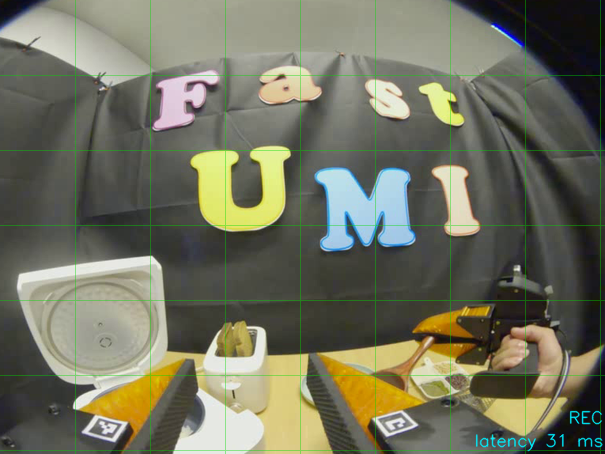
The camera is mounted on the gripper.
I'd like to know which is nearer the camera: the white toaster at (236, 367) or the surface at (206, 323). white toaster at (236, 367)
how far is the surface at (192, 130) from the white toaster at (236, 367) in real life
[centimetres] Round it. 95
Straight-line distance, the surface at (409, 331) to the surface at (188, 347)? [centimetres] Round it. 88
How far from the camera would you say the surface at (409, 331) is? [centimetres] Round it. 86
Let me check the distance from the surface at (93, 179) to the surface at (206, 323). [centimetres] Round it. 85
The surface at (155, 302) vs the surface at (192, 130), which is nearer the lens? surface at (155, 302)
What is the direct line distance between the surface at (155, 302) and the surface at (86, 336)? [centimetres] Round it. 15
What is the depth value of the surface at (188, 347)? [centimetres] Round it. 80
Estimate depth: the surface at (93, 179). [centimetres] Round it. 79
